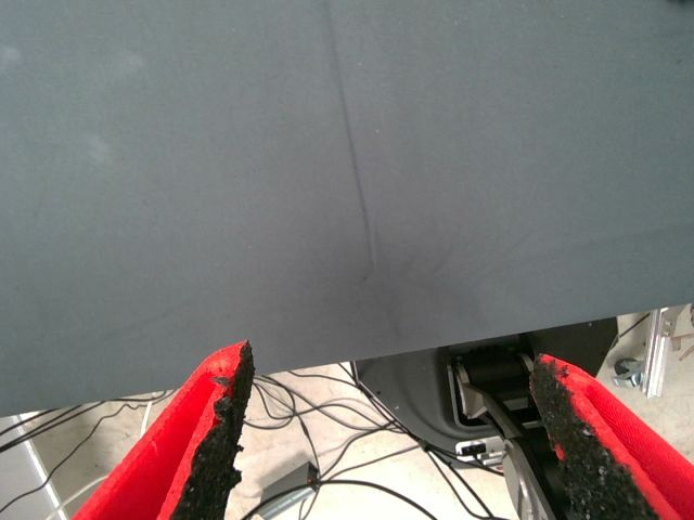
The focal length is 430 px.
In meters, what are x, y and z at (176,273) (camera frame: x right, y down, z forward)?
(-0.129, 0.006, 0.306)

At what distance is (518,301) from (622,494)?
0.265m

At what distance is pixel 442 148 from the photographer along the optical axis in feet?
0.935

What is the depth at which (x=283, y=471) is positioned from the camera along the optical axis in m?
1.447

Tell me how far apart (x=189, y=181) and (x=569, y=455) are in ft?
0.896

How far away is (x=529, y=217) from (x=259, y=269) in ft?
0.645

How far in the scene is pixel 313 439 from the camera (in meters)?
1.404

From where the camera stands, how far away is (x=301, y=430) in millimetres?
1394

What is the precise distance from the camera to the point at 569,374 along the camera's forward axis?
0.086 metres

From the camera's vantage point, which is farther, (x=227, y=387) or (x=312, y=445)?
(x=312, y=445)

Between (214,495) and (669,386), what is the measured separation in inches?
65.39

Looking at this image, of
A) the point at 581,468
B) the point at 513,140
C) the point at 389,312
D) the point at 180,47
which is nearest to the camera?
the point at 581,468

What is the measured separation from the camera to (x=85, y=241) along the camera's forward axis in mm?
297

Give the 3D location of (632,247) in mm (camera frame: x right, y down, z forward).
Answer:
(205, -13, 309)

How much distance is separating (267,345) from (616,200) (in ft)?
0.905

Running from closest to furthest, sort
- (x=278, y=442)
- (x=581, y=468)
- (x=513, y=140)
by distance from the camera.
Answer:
1. (x=581, y=468)
2. (x=513, y=140)
3. (x=278, y=442)

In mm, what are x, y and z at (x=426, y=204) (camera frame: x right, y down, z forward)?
(50, -43, 296)

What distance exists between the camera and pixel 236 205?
29.2 cm

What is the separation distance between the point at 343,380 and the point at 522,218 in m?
1.123

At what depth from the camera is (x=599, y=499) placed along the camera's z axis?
7.3 centimetres

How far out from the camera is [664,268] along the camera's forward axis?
0.314 m

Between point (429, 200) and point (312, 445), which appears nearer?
point (429, 200)

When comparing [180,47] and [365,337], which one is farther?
[365,337]
